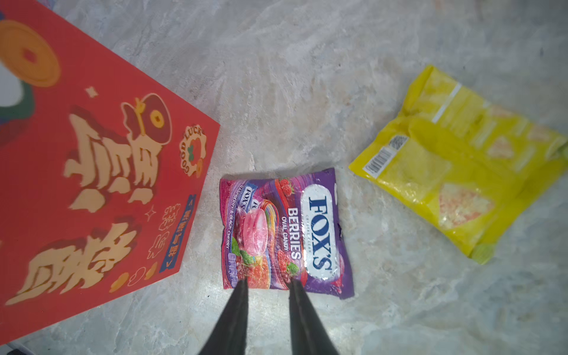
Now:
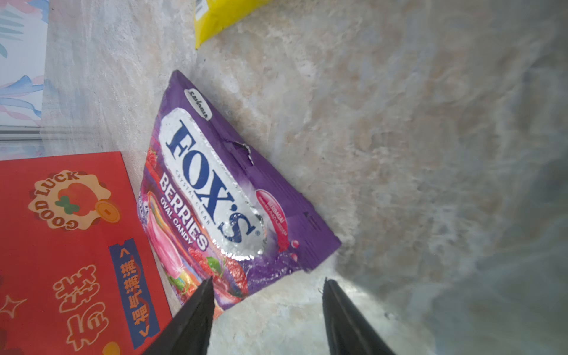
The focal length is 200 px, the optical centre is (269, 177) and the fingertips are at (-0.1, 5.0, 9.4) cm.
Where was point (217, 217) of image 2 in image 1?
[317, 253]
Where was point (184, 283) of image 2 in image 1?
[254, 262]
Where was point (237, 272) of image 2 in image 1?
[303, 278]
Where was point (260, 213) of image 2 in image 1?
[337, 265]
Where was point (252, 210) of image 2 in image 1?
[334, 262]
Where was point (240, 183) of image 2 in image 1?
[335, 247]
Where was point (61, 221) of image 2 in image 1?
[185, 164]
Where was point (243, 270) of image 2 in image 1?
[307, 280]
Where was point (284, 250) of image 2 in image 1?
[335, 284]
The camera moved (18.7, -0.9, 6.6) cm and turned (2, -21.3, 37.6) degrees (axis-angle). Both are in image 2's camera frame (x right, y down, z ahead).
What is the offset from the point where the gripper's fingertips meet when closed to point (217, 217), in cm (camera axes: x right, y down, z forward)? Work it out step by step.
In image 1: (317, 253)
Lens distortion: small
With the camera's turn undone = (317, 253) rotated by (-2, 21.3, -37.6) degrees = (456, 195)
Disparity in x = 456 - 217 = 239 px
Pixels from centre = 456 - 269 = 187 px
Depth = (focal length * move right - pixels from centre * move ahead) / disparity = (200 * 18.7 - 187 * 6.6) / 239 = (3740 - 1234.2) / 239 = 2505.8 / 239 = 10.5 cm
Right of the camera = (x - centre x) * depth / focal length = (217 - 269) * 10.5 / 200 = -2.7 cm
Down from the camera = (y - centre y) * depth / focal length = (217 - 177) * 10.5 / 200 = 2.1 cm
Offset = (right, down, depth) - fingertips = (-2.7, 2.1, 10.5) - (-0.1, 5.0, 9.4) = (-2.6, -2.9, 1.1) cm
Between the fingers? no
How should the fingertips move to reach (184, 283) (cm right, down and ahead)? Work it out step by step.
In image 1: (254, 262)
Lens distortion: small
With the camera's turn undone = (254, 262) rotated by (-2, 21.3, -37.6) degrees = (391, 244)
Disparity in x = 391 - 184 = 207 px
Pixels from centre = 391 - 269 = 122 px
Depth = (focal length * move right - pixels from centre * move ahead) / disparity = (200 * 18.7 - 122 * 6.6) / 207 = (3740 - 805.2) / 207 = 2934.8 / 207 = 14.2 cm
Right of the camera ~ -6.0 cm
Down from the camera ~ 7.1 cm
Offset = (right, down, depth) - fingertips = (-6.0, 7.1, 14.2) - (-0.1, 5.0, 9.4) = (-5.9, 2.1, 4.8) cm
Between the fingers? no
